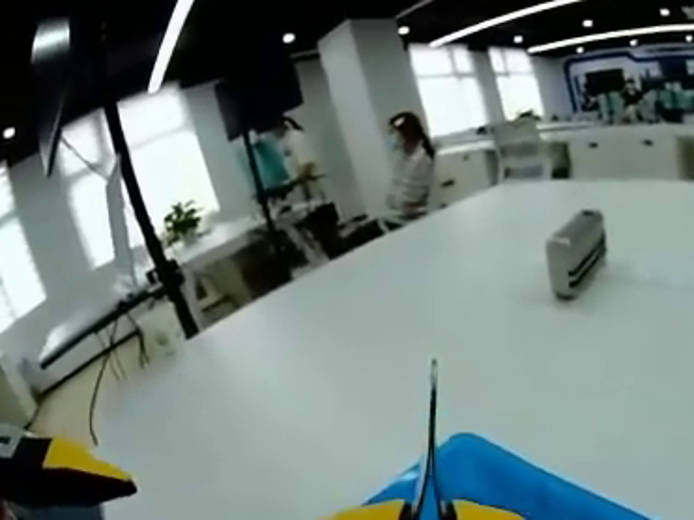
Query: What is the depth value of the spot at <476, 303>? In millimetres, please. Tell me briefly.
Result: Along the camera's viewing axis, the spot at <476, 303> is 434 mm out.
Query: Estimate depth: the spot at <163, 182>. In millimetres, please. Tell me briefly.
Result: The distance from the camera to the spot at <163, 182> is 3991 mm.
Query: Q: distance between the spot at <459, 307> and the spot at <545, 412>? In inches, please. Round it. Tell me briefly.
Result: The 3D distance between the spot at <459, 307> and the spot at <545, 412> comes to 8 in.
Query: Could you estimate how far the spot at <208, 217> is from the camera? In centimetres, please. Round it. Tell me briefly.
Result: In camera coordinates, the spot at <208, 217> has a depth of 429 cm.
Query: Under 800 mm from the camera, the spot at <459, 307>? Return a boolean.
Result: true
